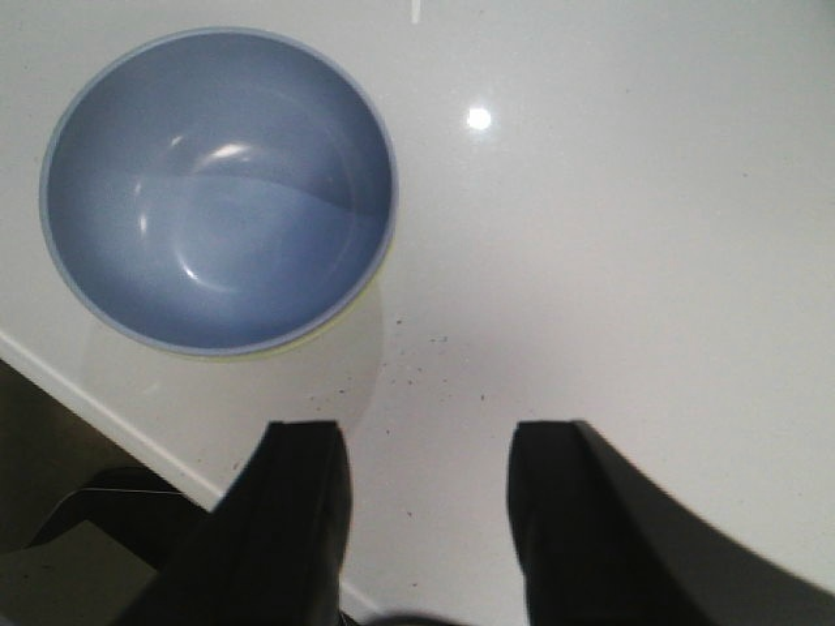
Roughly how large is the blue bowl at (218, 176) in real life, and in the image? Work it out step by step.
Physical size ≈ 13.3 cm
Opposite edges: (41, 192), (393, 192)
Apparent size = 393 − 41 = 352 px
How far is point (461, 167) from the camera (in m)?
0.335
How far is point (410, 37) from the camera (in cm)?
35.6
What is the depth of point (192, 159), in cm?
30.2
